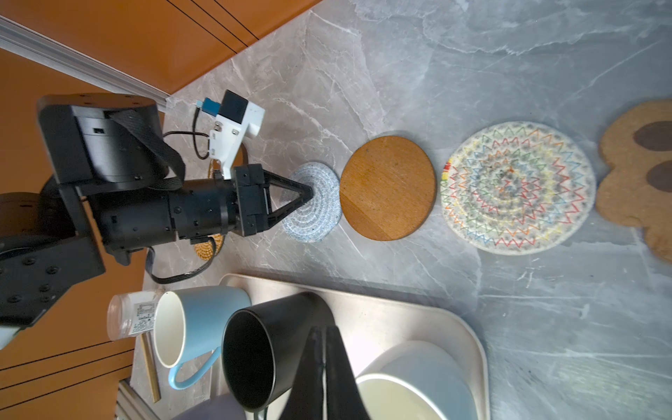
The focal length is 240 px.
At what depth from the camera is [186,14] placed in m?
0.435

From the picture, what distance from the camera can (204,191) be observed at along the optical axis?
0.764ft

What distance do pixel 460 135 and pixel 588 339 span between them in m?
0.175

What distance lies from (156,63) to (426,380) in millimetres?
762

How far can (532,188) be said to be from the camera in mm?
190

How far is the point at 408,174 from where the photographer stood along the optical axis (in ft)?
0.801

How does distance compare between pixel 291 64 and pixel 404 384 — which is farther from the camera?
pixel 291 64

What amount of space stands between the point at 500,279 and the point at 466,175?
0.288 ft

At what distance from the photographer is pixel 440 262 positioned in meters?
0.227

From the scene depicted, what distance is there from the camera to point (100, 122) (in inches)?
6.33

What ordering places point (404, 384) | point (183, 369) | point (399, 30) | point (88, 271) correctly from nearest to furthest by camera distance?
1. point (404, 384)
2. point (88, 271)
3. point (399, 30)
4. point (183, 369)

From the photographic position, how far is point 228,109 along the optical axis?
0.251 m

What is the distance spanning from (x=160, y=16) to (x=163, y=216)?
1.447 feet

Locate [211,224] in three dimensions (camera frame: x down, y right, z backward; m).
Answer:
(0.020, -0.116, -0.235)

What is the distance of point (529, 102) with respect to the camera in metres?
0.204

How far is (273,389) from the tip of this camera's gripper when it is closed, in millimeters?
153

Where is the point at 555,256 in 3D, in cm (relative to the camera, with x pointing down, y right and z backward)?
(3.8, 17.6, -18.2)

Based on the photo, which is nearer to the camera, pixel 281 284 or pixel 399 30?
pixel 399 30

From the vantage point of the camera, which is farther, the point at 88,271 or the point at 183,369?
the point at 183,369

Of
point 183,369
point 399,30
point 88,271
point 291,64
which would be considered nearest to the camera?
point 88,271

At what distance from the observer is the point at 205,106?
0.835 feet

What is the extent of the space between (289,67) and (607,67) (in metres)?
0.361

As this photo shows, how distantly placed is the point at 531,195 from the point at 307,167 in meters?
0.243

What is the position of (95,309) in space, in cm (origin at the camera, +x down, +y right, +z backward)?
(24.4, -56.9, -57.6)

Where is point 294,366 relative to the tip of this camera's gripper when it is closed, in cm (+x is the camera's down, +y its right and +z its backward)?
(9.3, -3.1, -12.6)

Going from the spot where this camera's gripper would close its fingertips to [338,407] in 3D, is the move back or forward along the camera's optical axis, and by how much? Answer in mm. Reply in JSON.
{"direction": "back", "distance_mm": 36}

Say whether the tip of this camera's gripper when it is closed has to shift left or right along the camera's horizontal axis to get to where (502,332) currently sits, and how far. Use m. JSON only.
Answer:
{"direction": "right", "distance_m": 0.145}
